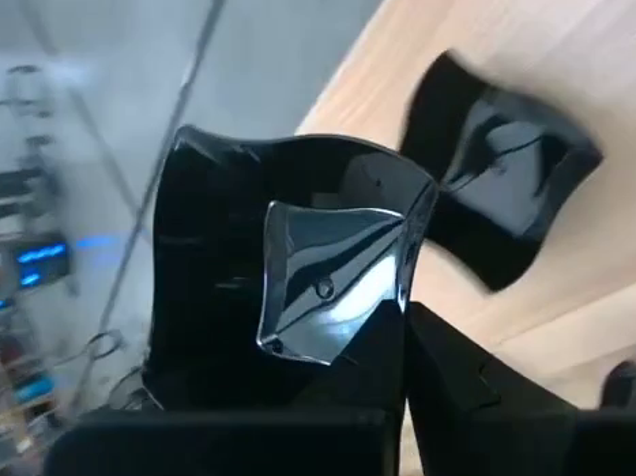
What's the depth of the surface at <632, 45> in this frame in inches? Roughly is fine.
Roughly 7 in.
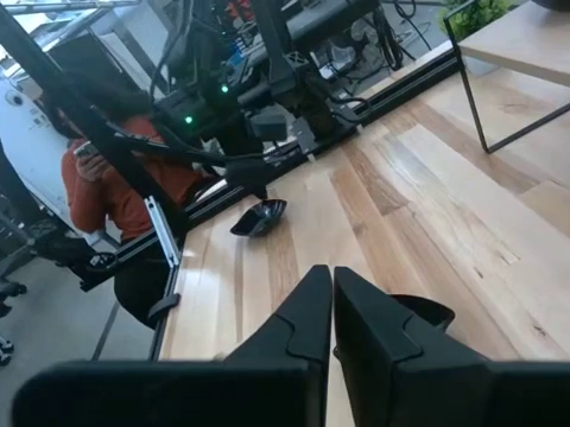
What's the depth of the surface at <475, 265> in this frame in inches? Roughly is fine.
Roughly 15 in.
